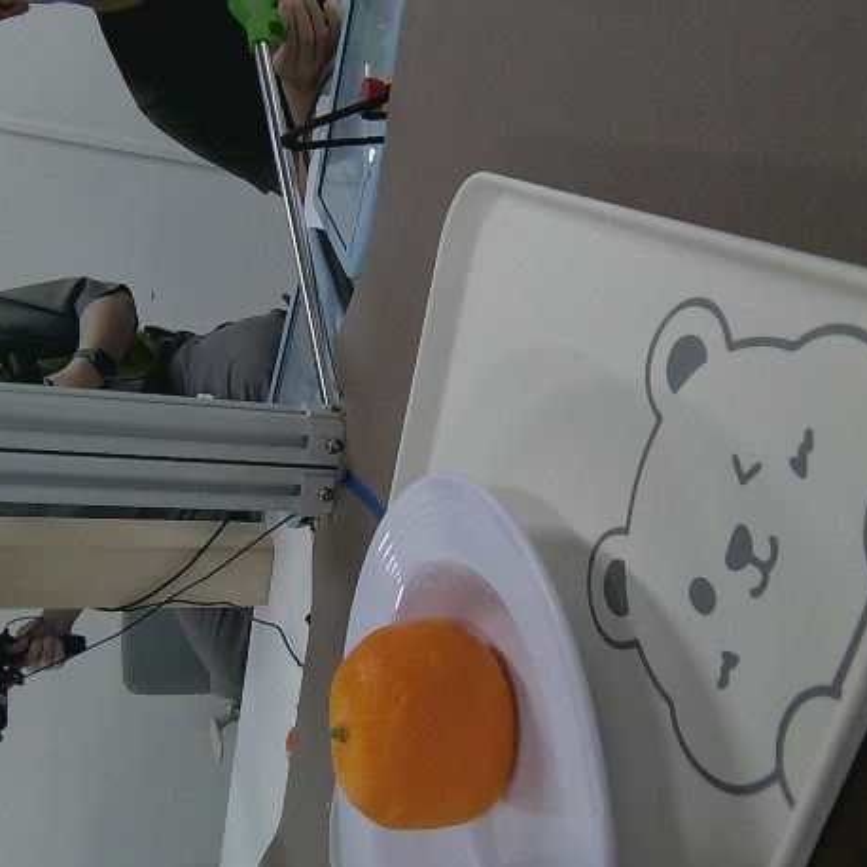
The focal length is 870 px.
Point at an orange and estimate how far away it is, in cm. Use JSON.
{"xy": [423, 710], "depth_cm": 27.0}
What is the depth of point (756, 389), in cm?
21.1
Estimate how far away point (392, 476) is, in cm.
45.3
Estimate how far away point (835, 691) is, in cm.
18.3
